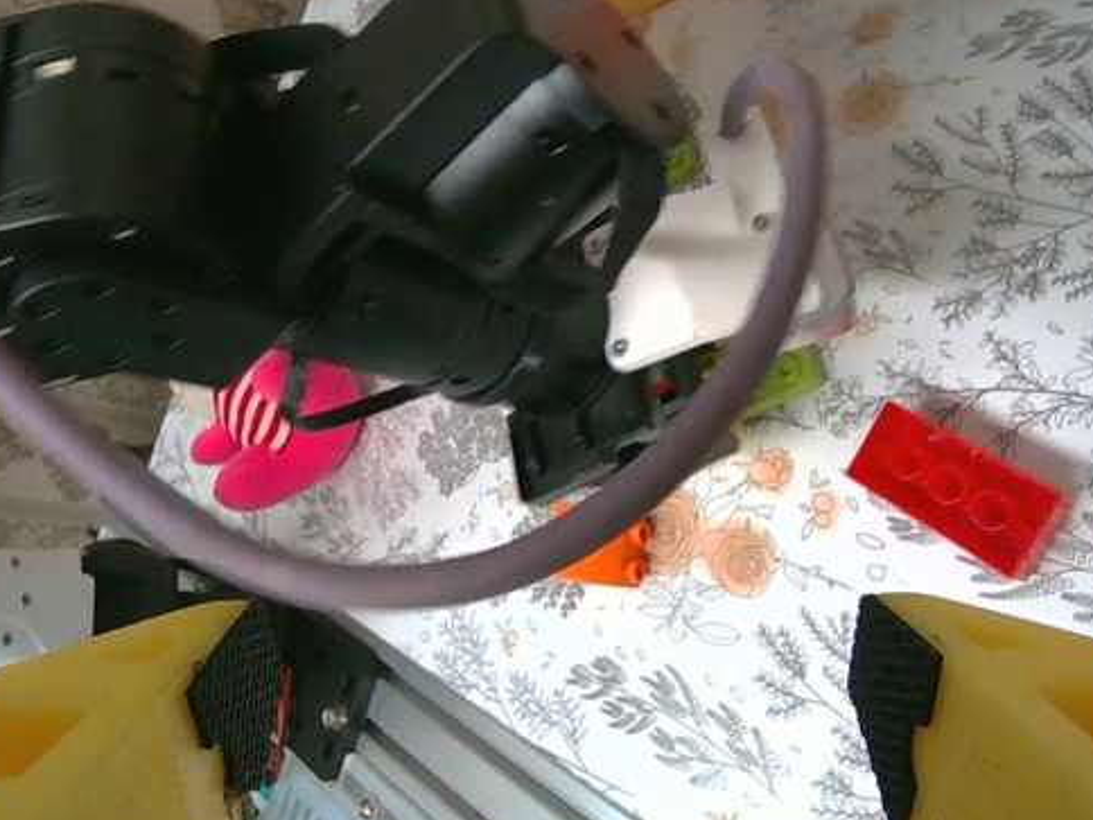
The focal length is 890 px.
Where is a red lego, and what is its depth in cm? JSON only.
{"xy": [954, 486], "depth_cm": 29.1}
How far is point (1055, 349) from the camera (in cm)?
30.3
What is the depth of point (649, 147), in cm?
19.4
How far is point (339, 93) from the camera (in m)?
0.20
